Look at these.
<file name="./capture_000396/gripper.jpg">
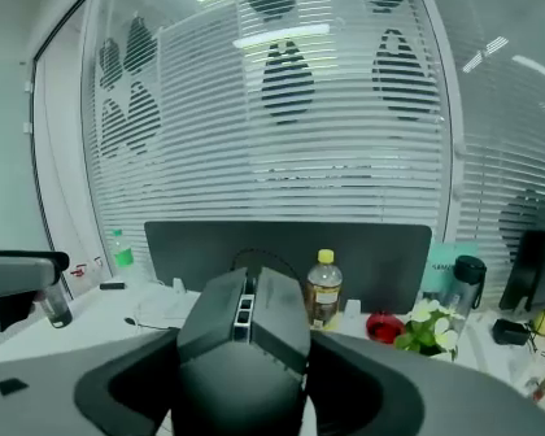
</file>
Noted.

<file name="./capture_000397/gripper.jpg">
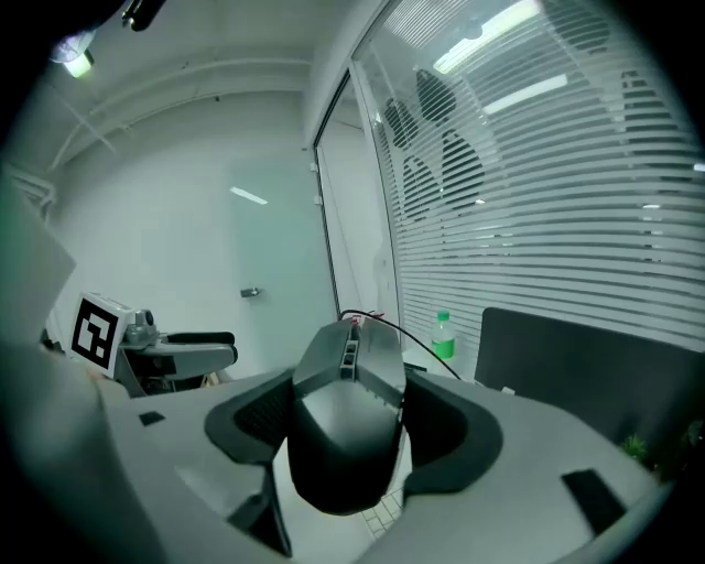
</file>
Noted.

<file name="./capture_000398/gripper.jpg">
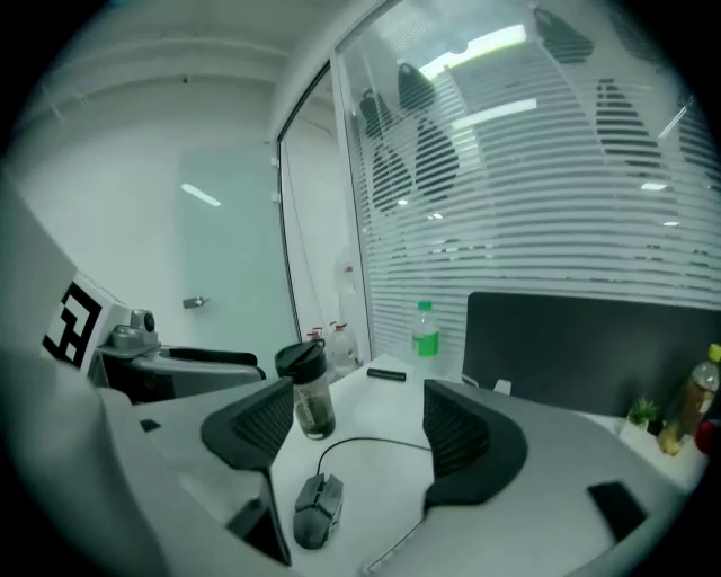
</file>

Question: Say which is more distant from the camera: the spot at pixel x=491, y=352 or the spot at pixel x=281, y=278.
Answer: The spot at pixel x=281, y=278.

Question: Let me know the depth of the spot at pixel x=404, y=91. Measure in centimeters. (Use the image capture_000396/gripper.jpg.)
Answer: 38.5cm.

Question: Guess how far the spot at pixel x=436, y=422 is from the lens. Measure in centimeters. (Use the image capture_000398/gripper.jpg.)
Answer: 6.8cm.

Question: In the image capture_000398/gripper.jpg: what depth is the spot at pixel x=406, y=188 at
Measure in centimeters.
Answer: 46.7cm.

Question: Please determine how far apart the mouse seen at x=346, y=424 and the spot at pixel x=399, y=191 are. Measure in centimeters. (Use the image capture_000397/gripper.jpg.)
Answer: 71.7cm.

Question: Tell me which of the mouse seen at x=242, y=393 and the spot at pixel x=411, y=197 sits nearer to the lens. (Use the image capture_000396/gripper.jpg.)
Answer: The mouse seen at x=242, y=393.

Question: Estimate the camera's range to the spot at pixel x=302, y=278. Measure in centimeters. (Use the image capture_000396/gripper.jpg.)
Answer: 46.8cm.

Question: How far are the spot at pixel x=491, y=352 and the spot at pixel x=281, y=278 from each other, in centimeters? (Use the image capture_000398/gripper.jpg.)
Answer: 134.3cm.

